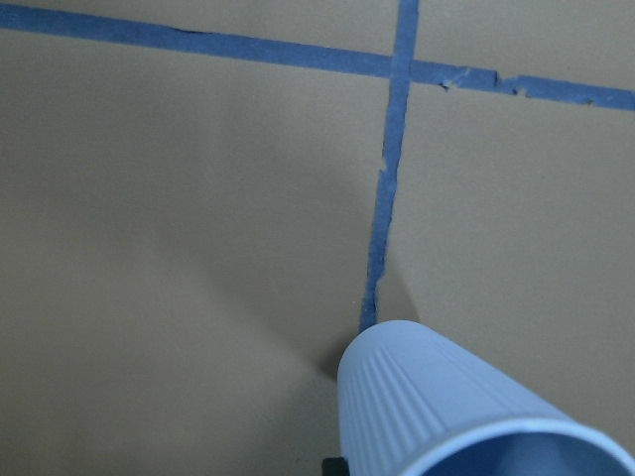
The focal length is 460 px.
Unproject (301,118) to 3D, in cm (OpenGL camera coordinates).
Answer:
(-0.8, 5.6, -21.1)

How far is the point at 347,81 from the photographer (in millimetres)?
211

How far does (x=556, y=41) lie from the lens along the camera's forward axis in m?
0.220

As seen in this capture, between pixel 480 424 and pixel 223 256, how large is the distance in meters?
0.129

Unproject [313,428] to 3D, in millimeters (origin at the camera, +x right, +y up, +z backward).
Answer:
(-3, -98, -240)

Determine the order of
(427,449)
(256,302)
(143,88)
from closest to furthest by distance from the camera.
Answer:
(427,449) → (143,88) → (256,302)

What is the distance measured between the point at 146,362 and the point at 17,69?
0.461ft

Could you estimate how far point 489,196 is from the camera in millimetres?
230

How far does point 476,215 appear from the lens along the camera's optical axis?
0.231m

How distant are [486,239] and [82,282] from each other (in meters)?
0.195

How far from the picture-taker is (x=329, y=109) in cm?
21.2

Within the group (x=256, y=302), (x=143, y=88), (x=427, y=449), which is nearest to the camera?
(x=427, y=449)

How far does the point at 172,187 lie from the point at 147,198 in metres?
0.012

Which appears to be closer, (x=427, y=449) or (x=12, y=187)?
(x=427, y=449)

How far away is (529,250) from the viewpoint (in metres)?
0.238

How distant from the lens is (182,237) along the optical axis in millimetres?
214

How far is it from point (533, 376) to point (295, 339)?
0.133 metres

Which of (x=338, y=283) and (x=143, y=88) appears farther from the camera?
(x=338, y=283)

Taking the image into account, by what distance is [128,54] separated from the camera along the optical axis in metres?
0.197

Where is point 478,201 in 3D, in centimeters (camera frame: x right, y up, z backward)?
(8.0, 1.9, -22.9)

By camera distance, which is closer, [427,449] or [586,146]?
[427,449]

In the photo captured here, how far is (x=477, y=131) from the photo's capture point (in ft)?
0.731

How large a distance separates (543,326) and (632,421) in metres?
0.088
